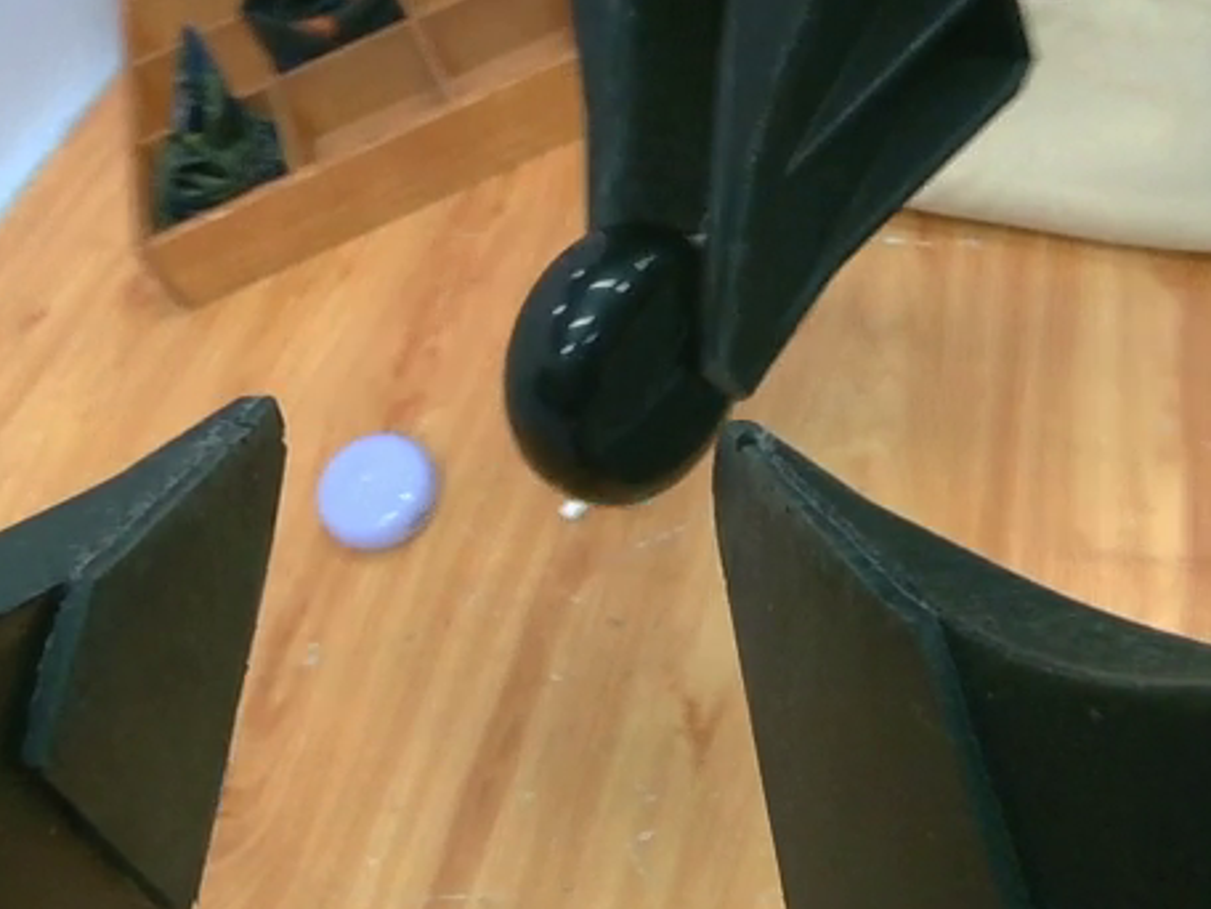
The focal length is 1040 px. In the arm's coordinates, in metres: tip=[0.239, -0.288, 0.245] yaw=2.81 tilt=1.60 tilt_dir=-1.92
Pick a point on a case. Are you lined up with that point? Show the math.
Case: at (606, 368)
Where the gripper would land if lowered vertically: (743, 851)
Error right in the picture: about 0.016 m (measured parallel to the ground, though from here the point appears left of the landing spot)
Error up in the picture: about 0.013 m
Picture right, in the arm's axes = (cos(yaw), sin(yaw)) = (cos(2.81), sin(2.81)) = (-0.946, 0.326)
Picture up, in the arm's axes = (-sin(yaw), cos(yaw)) = (-0.326, -0.946)
Move = error right * picture right + error up * picture up = 0.016 * (-0.946, 0.326) + 0.013 * (-0.326, -0.946) = (-0.019, -0.007) m
Goal = tip + move = (0.239, -0.288) + (-0.019, -0.007) = (0.220, -0.295) m
Length of the move = sqrt((-0.019)^2 + (-0.007)^2) = 0.02025 m
Lined up (within 0.02 m)? 0.02025 >= 0.02, so no
